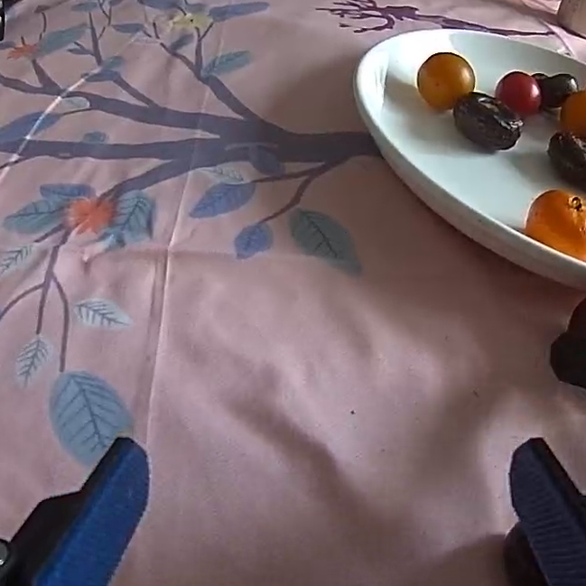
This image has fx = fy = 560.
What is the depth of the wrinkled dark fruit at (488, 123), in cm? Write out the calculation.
Actual span ≈ 4.1 cm
Opposite edges: (456, 102), (516, 142)
Span in pixels = √((516 - 456)² + (142 - 102)²) = 72 px
Distance from the camera = focal length × actual span / span in pixels = 560 × 4.1 / 72 = 31.9 cm
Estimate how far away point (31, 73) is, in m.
0.34
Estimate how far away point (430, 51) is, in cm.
35.3
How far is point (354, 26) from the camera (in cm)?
41.3
